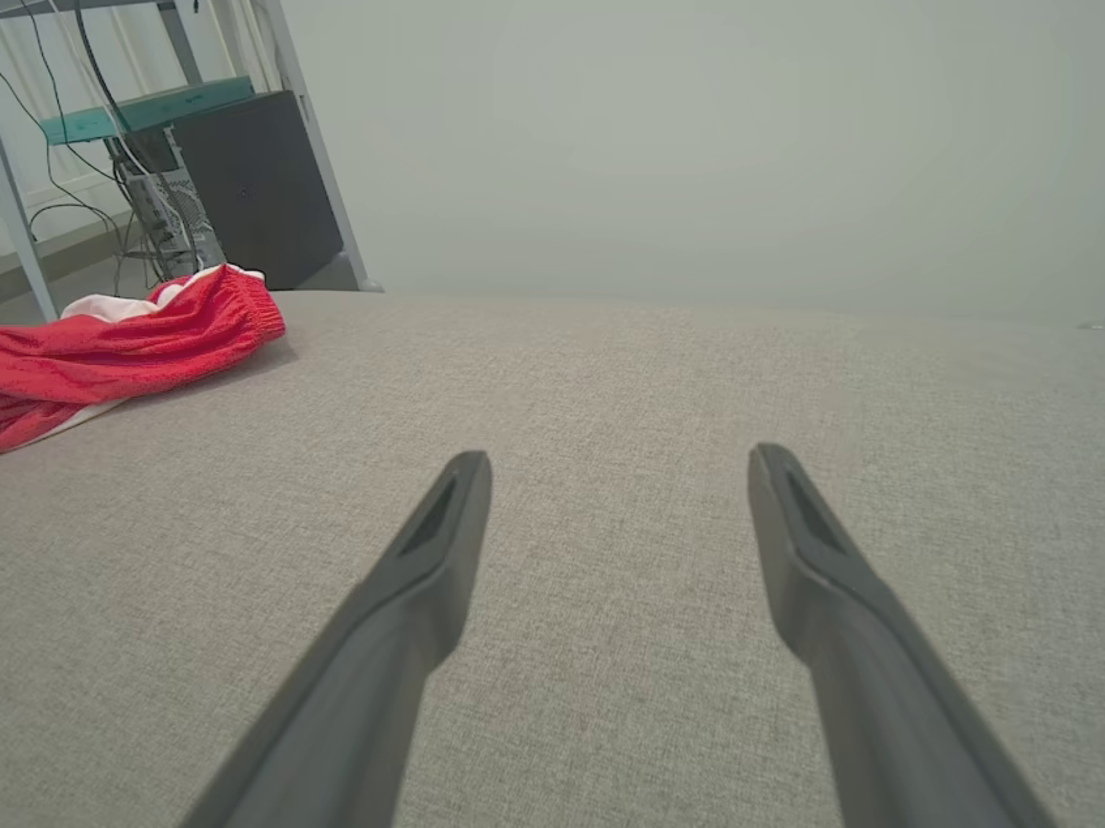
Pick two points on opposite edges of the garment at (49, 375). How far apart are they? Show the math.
Real span ≈ 6.7 cm
Endpoints: (37, 326), (64, 429)
Span in the image = √((64 - 37)² + (429 - 326)²) = 106 px
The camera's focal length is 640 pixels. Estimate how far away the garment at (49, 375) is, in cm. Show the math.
Depth = focal length · real span / span in the image = 640 · 6.7 / 106 = 40.5 cm
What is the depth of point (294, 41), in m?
0.818
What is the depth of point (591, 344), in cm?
42.6
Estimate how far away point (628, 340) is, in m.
0.426
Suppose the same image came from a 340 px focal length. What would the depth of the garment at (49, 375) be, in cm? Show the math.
Depth = focal length · real span / span in the image = 340 · 6.7 / 106 = 21.5 cm
